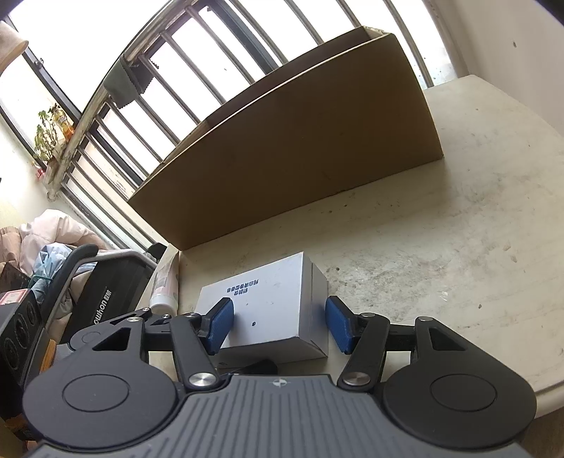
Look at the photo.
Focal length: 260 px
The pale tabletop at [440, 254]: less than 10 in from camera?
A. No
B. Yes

B

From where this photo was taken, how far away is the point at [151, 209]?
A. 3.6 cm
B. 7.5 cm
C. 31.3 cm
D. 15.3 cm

C

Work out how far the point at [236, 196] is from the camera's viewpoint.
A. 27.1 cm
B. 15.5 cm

A

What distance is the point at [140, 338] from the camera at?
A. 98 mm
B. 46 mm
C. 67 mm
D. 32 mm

C

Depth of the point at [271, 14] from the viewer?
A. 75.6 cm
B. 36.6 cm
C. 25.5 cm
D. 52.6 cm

D

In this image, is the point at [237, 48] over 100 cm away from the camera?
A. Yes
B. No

B

